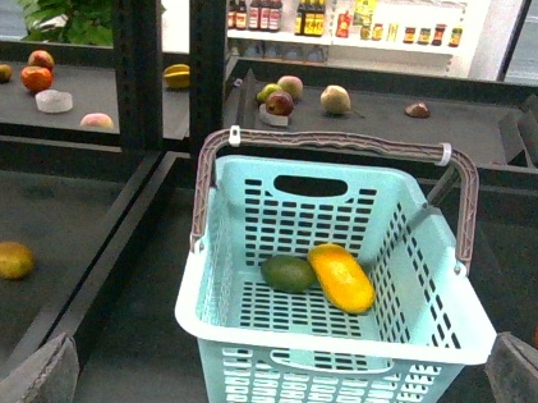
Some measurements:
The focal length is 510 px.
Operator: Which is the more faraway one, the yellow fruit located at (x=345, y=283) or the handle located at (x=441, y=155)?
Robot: the yellow fruit
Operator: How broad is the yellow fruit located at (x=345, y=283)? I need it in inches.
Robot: 2.5 in
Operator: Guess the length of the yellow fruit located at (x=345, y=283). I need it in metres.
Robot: 0.119 m
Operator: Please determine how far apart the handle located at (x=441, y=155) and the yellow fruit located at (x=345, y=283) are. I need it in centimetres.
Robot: 26.8 cm
